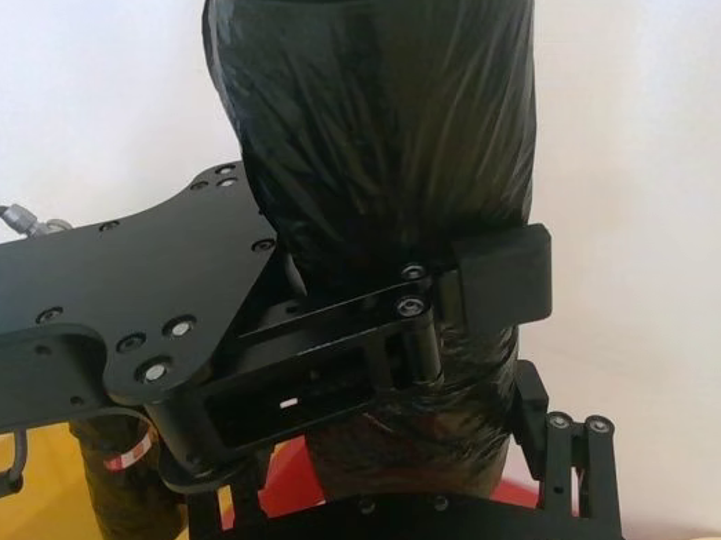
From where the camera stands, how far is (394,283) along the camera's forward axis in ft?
0.327

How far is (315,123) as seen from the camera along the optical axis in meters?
0.081

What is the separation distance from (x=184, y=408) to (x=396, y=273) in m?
0.043

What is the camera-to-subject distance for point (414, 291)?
9.5cm

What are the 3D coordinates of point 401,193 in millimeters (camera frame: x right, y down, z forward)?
(7, -13, 89)

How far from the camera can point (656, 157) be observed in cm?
20.9

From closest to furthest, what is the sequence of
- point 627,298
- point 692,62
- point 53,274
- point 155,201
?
point 53,274 < point 692,62 < point 627,298 < point 155,201

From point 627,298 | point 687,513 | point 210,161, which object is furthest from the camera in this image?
point 210,161

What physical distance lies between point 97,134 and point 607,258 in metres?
0.316

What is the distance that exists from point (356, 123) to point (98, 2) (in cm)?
30.4

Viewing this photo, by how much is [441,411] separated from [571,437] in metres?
0.046

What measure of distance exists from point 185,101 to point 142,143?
0.163 feet

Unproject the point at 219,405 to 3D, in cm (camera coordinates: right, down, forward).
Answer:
(-2.3, 2.2, 9.0)

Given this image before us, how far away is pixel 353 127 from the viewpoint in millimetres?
80

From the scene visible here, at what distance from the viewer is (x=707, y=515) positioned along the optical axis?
0.852 feet

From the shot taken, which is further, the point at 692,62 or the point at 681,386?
the point at 681,386

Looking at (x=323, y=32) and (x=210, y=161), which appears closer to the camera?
(x=323, y=32)

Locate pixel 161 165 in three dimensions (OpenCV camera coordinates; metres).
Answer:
(-0.124, -0.065, 0.338)

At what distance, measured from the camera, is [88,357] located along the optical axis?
0.102 m

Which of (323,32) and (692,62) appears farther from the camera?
(692,62)

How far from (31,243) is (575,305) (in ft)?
0.707

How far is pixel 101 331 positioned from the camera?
0.096 metres

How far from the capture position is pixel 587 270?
0.240 m
